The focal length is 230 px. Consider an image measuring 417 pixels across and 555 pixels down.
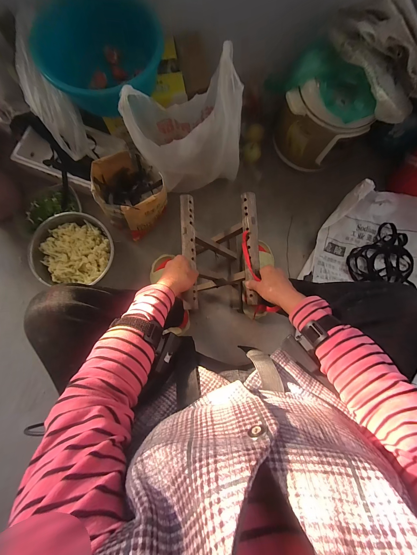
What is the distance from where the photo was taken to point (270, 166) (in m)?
0.879

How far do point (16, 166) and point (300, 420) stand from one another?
3.620 ft

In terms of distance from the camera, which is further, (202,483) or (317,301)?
(317,301)

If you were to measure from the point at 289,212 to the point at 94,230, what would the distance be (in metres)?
0.684

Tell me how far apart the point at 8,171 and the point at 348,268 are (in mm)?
1243

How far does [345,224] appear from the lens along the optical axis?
83.2 centimetres

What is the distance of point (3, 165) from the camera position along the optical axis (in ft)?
2.596

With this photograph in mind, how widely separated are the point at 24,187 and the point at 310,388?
3.583 ft

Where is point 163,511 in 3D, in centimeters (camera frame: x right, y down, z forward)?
(-3.1, 16.2, 16.1)

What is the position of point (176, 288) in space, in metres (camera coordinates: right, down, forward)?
(-0.059, 0.019, 0.429)

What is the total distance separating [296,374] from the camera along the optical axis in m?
0.384

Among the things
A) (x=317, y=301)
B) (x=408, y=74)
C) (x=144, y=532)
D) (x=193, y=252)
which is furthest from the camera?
(x=408, y=74)

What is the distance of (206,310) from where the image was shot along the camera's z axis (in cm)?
79.4

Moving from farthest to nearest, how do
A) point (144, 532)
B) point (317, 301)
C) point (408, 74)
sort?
point (408, 74) > point (317, 301) > point (144, 532)

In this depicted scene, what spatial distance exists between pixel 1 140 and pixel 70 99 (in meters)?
0.351

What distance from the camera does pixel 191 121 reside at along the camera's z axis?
0.673 meters

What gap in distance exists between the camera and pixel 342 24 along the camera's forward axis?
0.579 meters

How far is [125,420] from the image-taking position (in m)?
0.283

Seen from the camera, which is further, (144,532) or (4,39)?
(4,39)

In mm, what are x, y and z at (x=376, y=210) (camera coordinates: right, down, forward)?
(600, -240, 829)

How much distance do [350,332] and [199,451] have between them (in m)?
0.300

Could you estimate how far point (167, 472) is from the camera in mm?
178

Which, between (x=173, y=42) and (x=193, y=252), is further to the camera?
(x=173, y=42)
